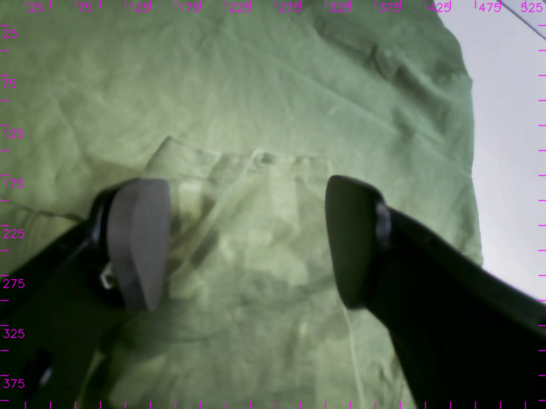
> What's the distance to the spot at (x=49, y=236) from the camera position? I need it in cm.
approximately 13.2 centimeters
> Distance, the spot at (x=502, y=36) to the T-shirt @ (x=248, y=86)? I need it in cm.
approximately 23.2 centimeters
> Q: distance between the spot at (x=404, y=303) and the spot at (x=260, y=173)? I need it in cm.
approximately 11.4 centimeters
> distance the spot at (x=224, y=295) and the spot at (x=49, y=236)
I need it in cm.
approximately 8.6 centimeters
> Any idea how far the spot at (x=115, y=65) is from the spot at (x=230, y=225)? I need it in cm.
approximately 10.7 centimeters
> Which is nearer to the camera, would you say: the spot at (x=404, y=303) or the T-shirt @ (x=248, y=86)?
the spot at (x=404, y=303)
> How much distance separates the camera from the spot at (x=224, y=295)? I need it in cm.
approximately 15.4 centimeters
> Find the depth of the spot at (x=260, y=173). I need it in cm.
approximately 17.7 centimeters
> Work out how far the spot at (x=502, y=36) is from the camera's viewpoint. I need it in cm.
approximately 27.5 centimeters
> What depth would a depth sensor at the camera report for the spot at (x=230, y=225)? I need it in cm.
approximately 16.4 centimeters
